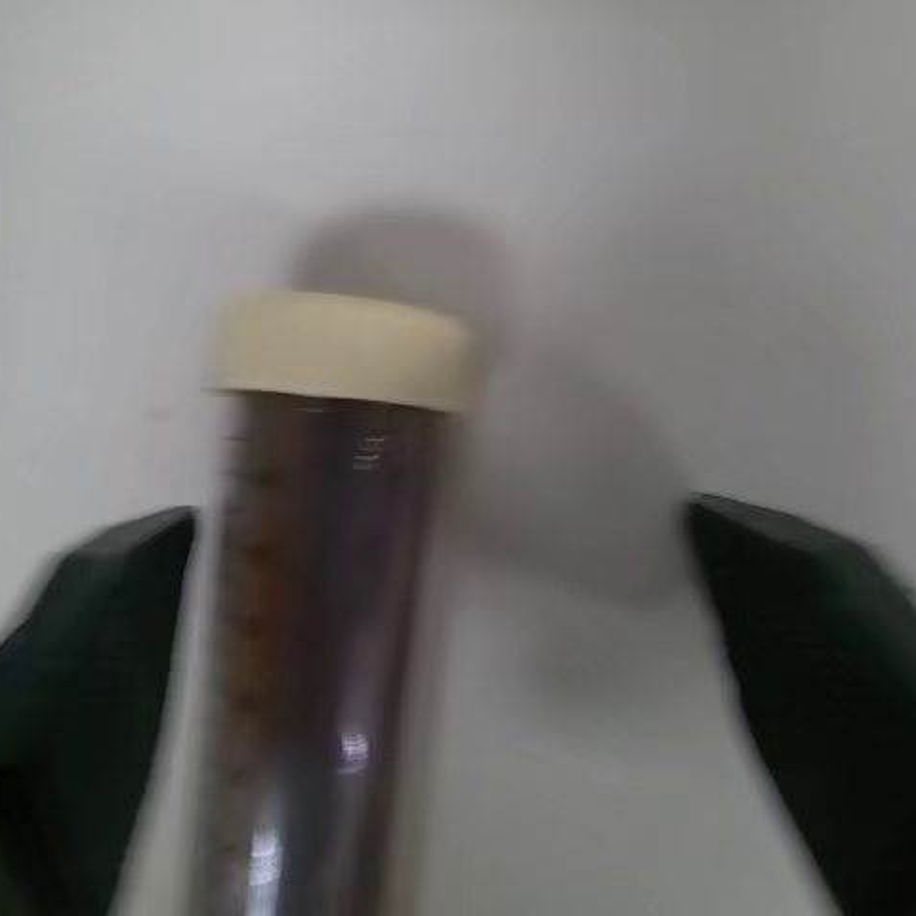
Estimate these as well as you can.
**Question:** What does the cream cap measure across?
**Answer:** about 12 millimetres

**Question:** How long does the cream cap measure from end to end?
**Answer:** about 34 millimetres

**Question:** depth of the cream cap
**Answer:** about 90 millimetres

